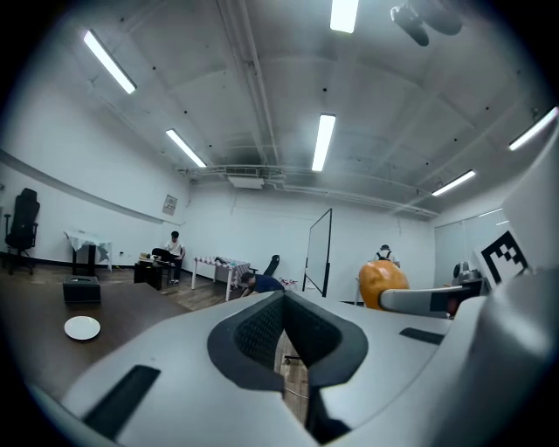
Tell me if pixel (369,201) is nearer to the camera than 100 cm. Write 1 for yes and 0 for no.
0
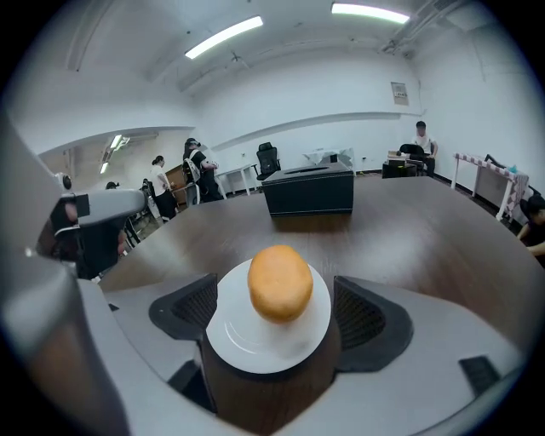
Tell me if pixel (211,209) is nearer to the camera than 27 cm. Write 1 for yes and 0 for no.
0
